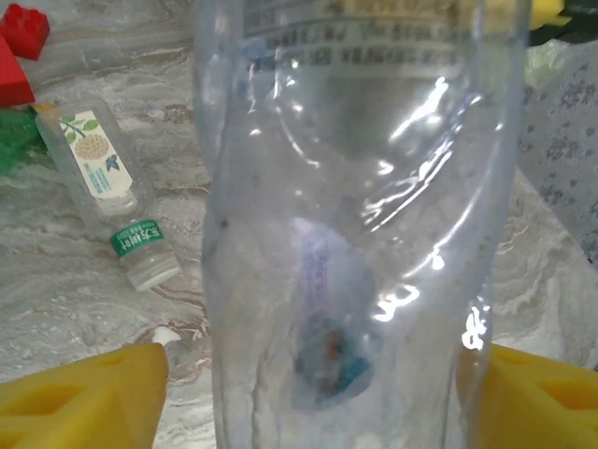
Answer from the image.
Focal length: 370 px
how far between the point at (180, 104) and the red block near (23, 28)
15.8 centimetres.
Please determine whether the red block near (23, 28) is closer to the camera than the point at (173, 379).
No.
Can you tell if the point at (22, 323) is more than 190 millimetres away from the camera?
Yes.
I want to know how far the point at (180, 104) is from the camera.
41.1 centimetres.
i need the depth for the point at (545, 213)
57.2 centimetres.
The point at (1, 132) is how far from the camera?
28.7 centimetres.
